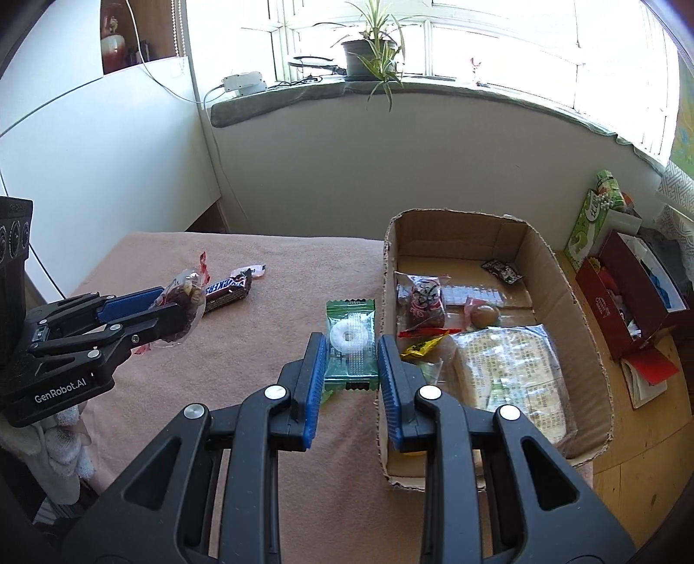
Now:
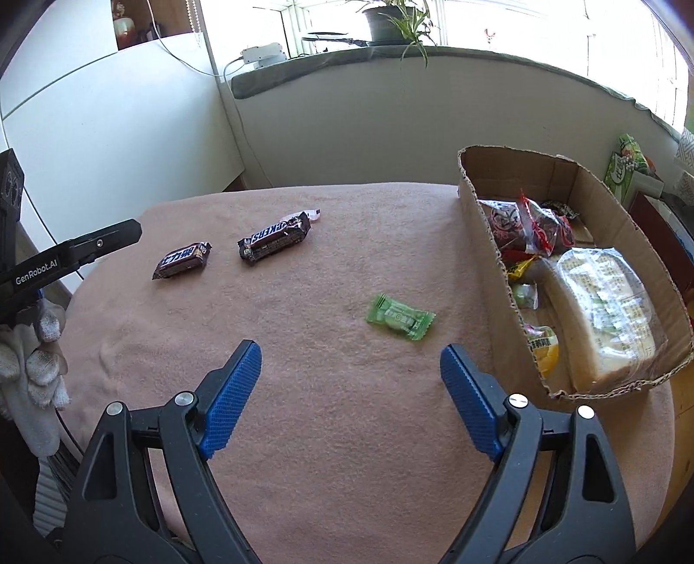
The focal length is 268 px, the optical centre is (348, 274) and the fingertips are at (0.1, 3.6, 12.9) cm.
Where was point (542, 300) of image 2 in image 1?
[450, 375]
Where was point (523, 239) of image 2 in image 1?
[440, 316]
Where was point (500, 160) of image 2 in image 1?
[440, 222]
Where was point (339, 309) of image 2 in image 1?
[265, 367]
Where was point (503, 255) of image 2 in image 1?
[416, 333]
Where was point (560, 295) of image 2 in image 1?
[462, 376]
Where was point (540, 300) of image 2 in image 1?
[447, 375]
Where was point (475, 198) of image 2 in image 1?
[395, 274]
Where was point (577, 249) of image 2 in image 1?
[493, 329]
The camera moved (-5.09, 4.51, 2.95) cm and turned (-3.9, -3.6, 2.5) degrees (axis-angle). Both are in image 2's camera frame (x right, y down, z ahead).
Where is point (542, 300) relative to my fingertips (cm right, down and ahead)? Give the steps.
In image 1: (450, 375)
Lens distortion: too large to triangulate
Depth by eye ≈ 16.5 cm
Right of the camera ≈ 14.9 cm
Down from the camera ≈ 2.0 cm
Offset = (right, down, depth) - fingertips = (14.9, 2.0, 16.5) - (0.1, 3.6, 12.9) = (14.8, -1.6, 3.6) cm
Would the fingertips close on that exact spot? no
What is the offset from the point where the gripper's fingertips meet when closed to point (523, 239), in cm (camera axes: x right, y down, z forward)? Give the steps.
In image 1: (440, 316)
Lens distortion: too large to triangulate
Depth by eye ≈ 17.9 cm
Right of the camera ≈ 14.0 cm
Down from the camera ≈ -2.8 cm
Offset = (right, down, depth) - fingertips = (14.0, -2.8, 17.9) - (0.1, 3.6, 12.9) = (13.9, -6.4, 5.0) cm
Would the fingertips close on that exact spot? no
